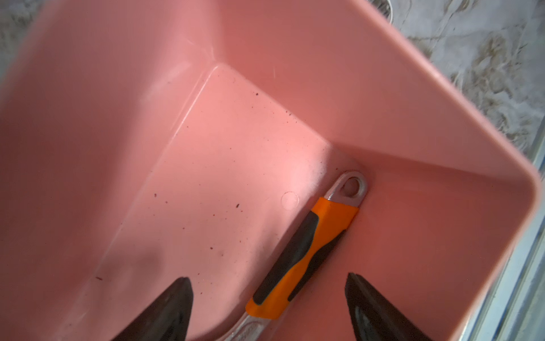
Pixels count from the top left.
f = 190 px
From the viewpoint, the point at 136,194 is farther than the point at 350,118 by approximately 2 cm.
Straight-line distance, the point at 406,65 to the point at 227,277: 15 cm.
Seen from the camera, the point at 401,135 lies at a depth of 9 cm.
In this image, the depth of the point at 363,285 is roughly 8 cm.
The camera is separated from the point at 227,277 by 14 cm.
